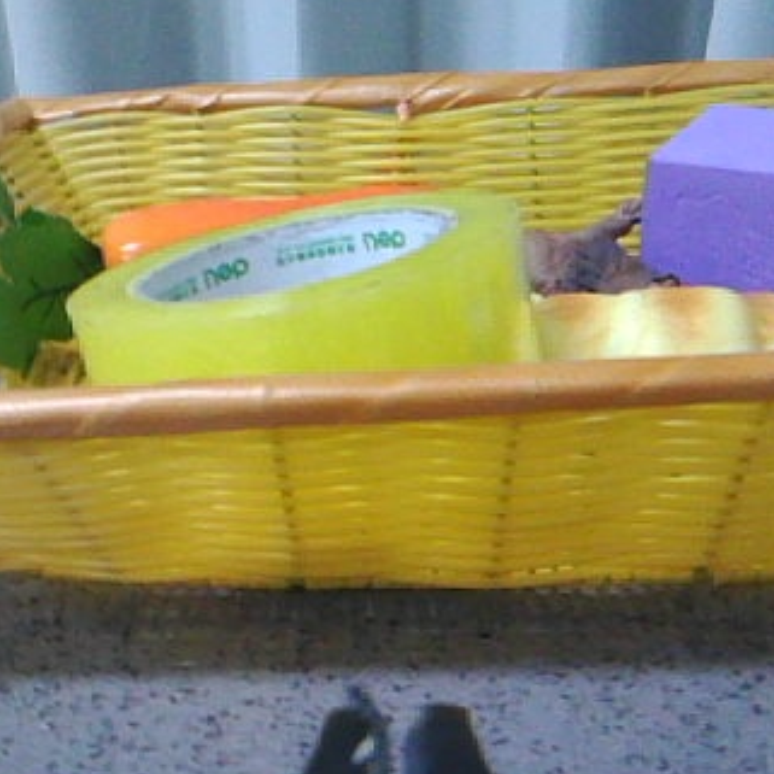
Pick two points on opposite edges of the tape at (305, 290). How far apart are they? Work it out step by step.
Real span ≈ 10.8 cm
Edges: (68, 307), (527, 273)
Span in pixels = √((527 − 68)² + (307 − 273)²) = 460 px
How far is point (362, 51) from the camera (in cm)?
63.7
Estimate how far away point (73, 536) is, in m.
0.248
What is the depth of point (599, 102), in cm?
44.9
